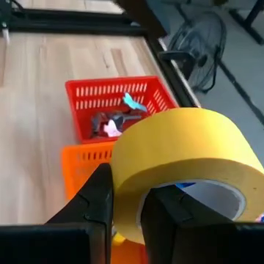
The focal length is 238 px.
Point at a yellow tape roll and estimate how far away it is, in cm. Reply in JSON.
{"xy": [192, 165], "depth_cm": 7.2}
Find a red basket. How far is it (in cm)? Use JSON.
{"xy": [114, 99], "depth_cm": 38.8}
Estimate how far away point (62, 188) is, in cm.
30.3
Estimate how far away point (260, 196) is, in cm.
8.4
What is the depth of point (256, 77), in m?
2.174
